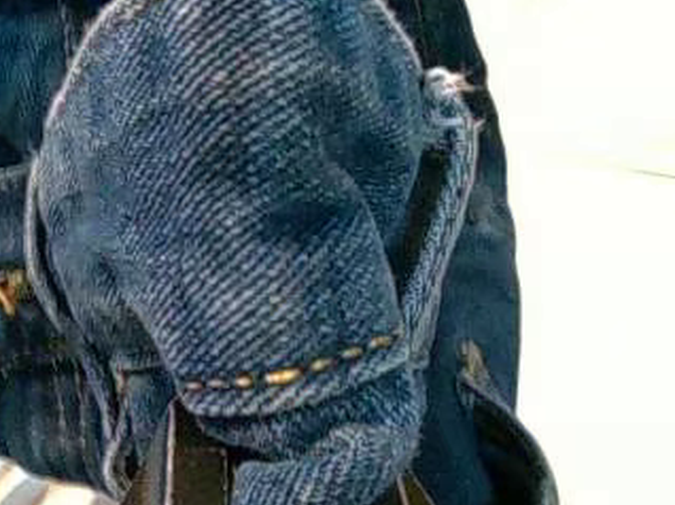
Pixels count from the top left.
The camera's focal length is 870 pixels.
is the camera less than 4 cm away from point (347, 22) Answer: no
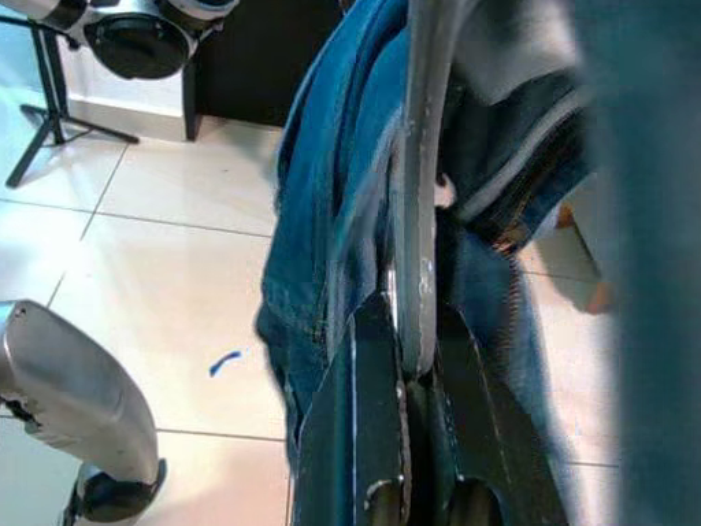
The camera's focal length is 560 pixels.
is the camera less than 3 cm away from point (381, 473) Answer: no
